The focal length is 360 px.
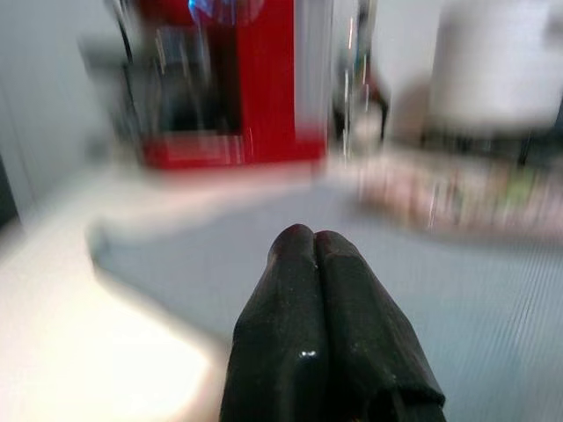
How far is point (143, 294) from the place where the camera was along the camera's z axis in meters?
0.191

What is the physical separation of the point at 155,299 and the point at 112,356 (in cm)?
4.1

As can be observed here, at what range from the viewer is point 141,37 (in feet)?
1.543

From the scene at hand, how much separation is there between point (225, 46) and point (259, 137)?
0.129 m

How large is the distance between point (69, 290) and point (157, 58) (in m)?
0.334

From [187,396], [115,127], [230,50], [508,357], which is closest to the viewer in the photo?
[187,396]

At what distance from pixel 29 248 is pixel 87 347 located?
0.418 feet

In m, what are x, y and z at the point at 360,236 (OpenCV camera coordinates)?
(0.054, 0.017, 0.256)

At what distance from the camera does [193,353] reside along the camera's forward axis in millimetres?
151

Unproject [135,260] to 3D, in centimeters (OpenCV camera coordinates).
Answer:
(-9.4, 3.1, 22.2)

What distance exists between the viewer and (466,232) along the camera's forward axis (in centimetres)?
25.0

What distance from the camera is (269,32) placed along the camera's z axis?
1.408 feet

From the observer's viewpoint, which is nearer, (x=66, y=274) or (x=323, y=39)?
(x=66, y=274)

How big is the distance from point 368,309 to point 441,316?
133 millimetres

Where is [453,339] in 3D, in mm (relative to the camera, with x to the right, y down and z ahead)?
(77, 58, 161)

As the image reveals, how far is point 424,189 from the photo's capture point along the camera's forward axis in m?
0.287

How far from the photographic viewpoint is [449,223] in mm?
253

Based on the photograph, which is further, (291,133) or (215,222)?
(291,133)

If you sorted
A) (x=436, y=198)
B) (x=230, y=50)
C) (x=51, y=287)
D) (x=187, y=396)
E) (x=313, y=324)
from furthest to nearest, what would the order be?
(x=230, y=50) → (x=436, y=198) → (x=51, y=287) → (x=187, y=396) → (x=313, y=324)

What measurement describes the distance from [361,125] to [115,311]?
0.530 m

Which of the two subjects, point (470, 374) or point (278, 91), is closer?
point (470, 374)

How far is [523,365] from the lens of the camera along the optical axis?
15.7 cm

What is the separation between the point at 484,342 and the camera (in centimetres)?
16.1
